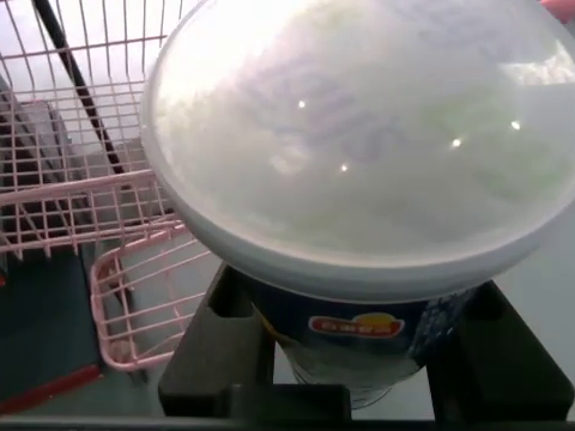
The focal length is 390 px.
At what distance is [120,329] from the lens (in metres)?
0.898

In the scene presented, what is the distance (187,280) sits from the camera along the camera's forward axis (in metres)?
0.982

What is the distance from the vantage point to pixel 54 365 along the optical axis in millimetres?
838

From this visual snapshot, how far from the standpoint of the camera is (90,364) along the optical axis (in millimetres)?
844

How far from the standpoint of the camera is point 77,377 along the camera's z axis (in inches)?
33.12

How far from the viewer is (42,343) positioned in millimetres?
857

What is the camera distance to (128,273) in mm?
968

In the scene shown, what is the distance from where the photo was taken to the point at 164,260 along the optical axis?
0.998 m

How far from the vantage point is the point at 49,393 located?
2.748 feet
